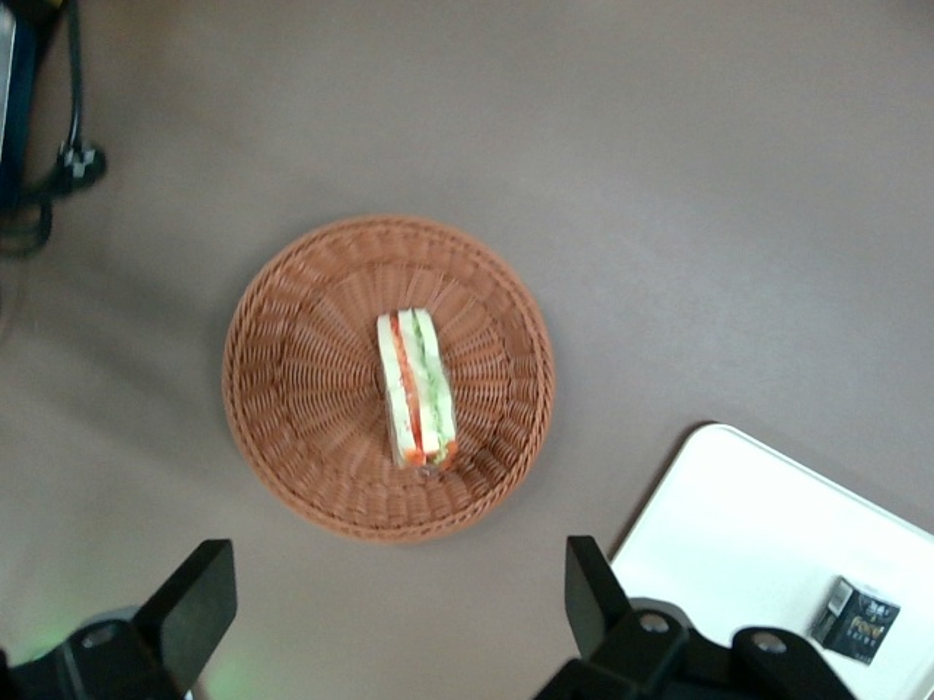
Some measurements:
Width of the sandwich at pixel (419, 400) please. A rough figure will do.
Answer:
5 centimetres
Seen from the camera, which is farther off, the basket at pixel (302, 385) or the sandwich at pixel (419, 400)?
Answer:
the basket
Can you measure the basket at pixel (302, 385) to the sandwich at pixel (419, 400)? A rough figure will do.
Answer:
15 centimetres
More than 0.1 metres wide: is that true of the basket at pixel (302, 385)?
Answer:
yes
